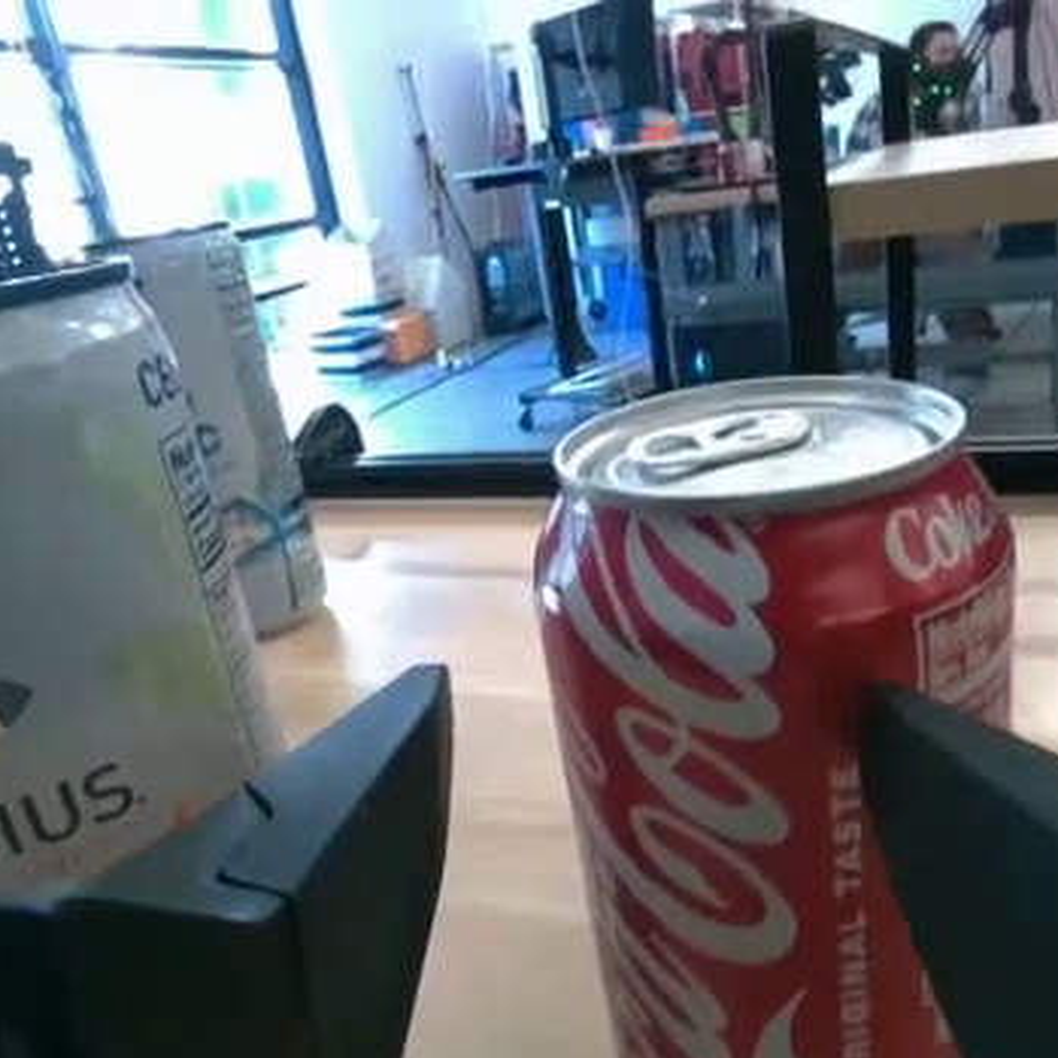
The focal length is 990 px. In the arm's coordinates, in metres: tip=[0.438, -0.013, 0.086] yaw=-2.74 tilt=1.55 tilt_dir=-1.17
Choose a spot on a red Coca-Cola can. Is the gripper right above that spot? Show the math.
Red Coca-Cola can: pixel (768, 762)
Going straight down, the gripper lands at: (683, 711)
Error right in the image ≈ 0.008 m
Error up in the image ≈ -0.007 m
Image right, in the arm's axes = (cos(yaw), sin(yaw)) = (cos(-2.74), sin(-2.74)) = (-0.920, -0.391)
Image up, in the arm's axes = (-sin(yaw), cos(yaw)) = (0.391, -0.920)
Move = error right × image right + error up × image up = 0.008 × (-0.920, -0.391) + (-0.007) × (0.391, -0.920) = (-0.010, 0.003) m
Target = tip + move = (0.438, -0.013) + (-0.010, 0.003) = (0.428, -0.010) m
Distance to move = √((-0.010)² + 0.003²) = 0.010 m
Lined up (within 0.02 m)? 0.010 < 0.02, so yes
